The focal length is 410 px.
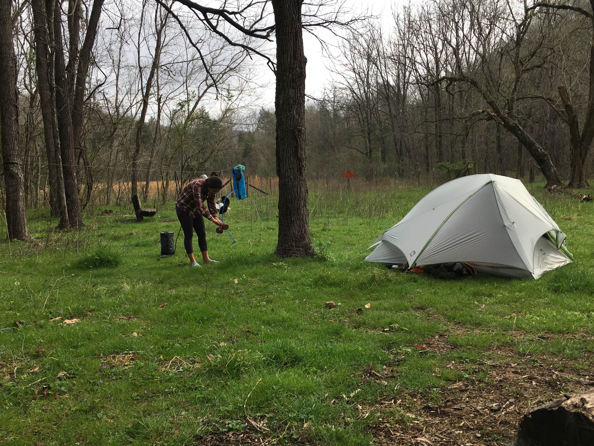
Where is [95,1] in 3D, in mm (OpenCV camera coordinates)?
(-5711, -6256, 11615)

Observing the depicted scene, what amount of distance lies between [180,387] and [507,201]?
556cm

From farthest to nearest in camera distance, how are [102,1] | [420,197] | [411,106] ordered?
1. [411,106]
2. [420,197]
3. [102,1]

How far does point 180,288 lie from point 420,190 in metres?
16.4

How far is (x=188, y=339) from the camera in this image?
423 cm

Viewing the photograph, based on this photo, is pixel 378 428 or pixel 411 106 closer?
pixel 378 428

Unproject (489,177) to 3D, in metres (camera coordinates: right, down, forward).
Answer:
(3.24, -0.76, 6.80)

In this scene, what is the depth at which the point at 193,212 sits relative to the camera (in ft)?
23.4

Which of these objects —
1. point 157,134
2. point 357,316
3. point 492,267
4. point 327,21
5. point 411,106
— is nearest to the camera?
point 357,316

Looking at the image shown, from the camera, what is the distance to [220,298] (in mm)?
5541

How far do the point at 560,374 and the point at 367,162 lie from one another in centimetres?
3011

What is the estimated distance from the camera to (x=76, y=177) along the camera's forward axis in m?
12.2

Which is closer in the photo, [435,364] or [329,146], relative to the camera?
[435,364]

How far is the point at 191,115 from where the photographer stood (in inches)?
726

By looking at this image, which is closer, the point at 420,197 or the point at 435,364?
the point at 435,364

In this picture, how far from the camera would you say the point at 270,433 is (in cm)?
269

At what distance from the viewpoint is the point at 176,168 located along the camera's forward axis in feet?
67.8

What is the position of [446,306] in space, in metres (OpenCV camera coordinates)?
(1.89, 1.05, 5.10)

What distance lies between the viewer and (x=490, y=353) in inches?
148

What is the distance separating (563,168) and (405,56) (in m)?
13.9

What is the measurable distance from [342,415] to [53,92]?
11.4 meters

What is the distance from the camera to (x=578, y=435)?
5.47 ft

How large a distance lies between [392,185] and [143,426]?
20.3m
